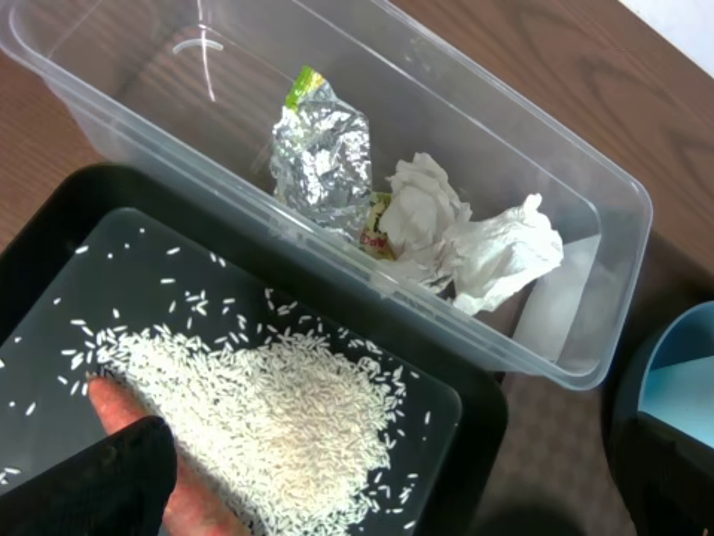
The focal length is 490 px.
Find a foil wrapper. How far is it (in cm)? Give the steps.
Location: (322, 128)
Edges: (272, 154), (369, 154)
Apparent size = 369 − 272 = 97 px
Physical size ≈ 5.8 cm
Depth = focal length × physical size / apparent size = 490 × 5.8 / 97 = 29.3 cm
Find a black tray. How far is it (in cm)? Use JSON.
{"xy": [37, 274], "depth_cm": 24.5}
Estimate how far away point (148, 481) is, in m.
0.086
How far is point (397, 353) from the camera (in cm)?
30.7
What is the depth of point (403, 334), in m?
0.297
